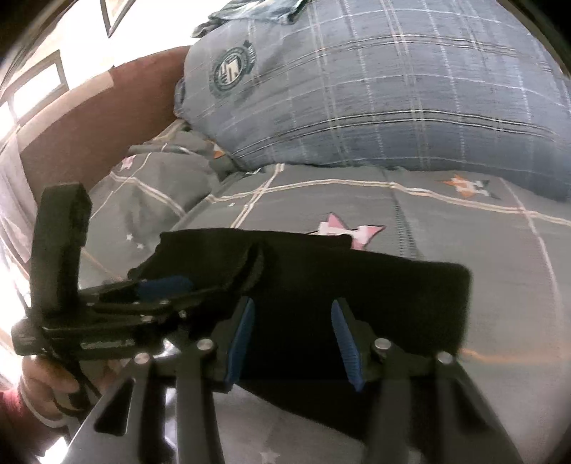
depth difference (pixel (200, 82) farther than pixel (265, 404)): 314 mm
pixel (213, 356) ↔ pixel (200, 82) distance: 660 mm
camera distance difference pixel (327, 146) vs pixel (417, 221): 179 mm
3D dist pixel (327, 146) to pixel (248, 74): 260 mm
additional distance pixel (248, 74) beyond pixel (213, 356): 314 mm
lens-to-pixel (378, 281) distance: 135 mm
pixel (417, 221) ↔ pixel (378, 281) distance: 126 mm
